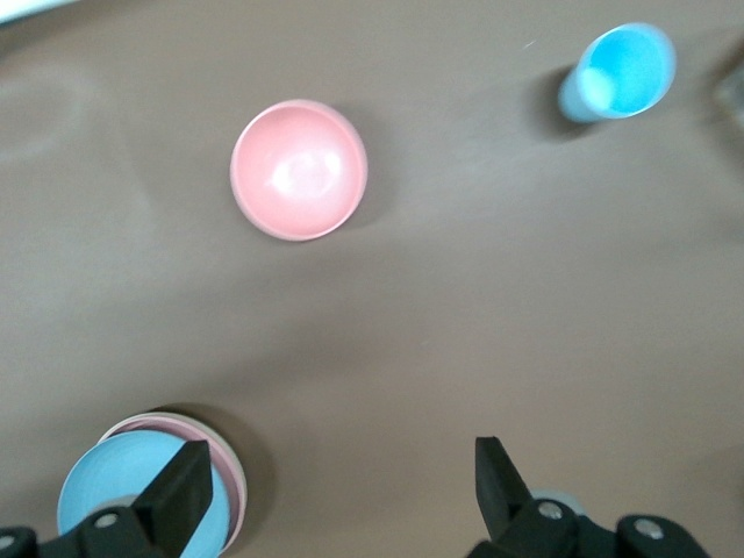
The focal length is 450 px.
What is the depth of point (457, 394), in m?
0.53
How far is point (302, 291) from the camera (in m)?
0.53
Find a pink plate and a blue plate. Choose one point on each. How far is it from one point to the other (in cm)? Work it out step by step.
Pink plate: at (298, 165), depth ≈ 49.5 cm
Blue plate: at (114, 471), depth ≈ 50.8 cm
Gap in the image plane ≈ 40.4 cm
Depth gap = 50.8 - 49.5 = 1.3 cm
Total distance = √(gap in the image plane² + depth gap²) = √(40.4² + 1.3²) = 40.4 cm
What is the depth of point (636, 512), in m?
0.54
